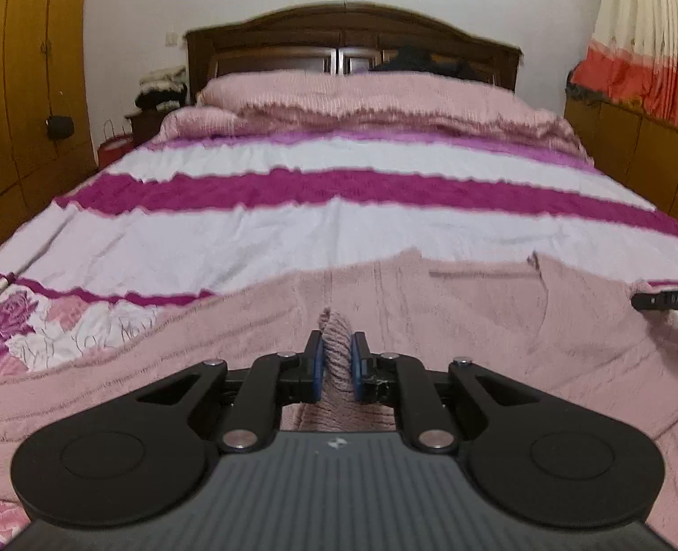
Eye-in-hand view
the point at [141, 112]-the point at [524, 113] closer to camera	the point at [524, 113]
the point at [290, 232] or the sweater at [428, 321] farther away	the point at [290, 232]
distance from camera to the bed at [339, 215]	435mm
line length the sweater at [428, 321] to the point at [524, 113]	1224mm
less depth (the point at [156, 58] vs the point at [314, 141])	the point at [314, 141]
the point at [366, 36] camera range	1586mm
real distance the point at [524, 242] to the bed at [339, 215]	254mm
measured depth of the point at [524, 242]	396mm
